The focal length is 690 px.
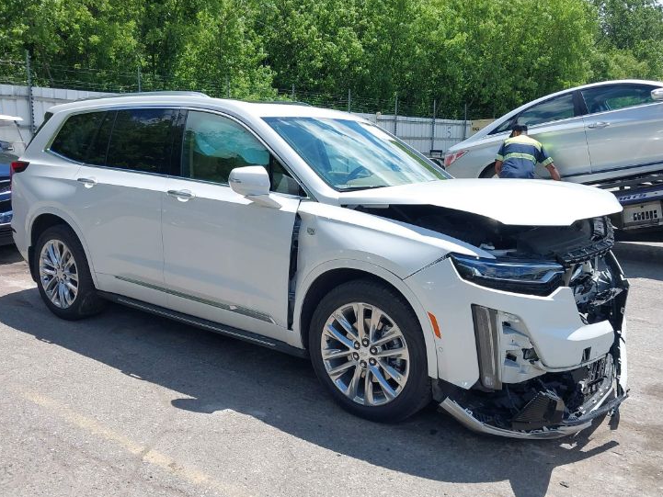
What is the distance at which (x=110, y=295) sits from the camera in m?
5.57

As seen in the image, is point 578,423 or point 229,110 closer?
point 578,423

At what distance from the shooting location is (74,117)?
19.7 feet

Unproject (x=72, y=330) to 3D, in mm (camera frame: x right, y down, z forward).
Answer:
(-2134, 674, 5726)

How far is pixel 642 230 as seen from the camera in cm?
882

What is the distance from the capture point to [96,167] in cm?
565

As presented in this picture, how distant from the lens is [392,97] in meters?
27.5

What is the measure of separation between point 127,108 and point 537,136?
6236 millimetres

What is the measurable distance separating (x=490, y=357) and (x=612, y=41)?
211 feet

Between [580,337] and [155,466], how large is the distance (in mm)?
2311

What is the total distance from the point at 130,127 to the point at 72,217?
88cm

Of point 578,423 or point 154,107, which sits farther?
point 154,107

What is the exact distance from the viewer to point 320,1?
86.4 feet

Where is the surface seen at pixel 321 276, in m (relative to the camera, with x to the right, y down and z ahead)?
(-0.06, 0.17, 4.17)

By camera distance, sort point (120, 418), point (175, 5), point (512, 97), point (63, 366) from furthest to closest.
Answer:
point (512, 97), point (175, 5), point (63, 366), point (120, 418)

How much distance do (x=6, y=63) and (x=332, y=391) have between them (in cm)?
1404

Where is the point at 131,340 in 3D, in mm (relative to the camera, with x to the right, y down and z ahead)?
(-1586, 731, 5524)

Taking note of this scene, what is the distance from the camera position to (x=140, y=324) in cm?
592

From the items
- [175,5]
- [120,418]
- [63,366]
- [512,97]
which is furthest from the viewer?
[512,97]

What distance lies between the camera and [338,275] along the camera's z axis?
4.13 meters

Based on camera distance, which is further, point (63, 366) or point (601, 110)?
point (601, 110)

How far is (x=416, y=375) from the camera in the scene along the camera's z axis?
378cm

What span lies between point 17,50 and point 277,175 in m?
16.6
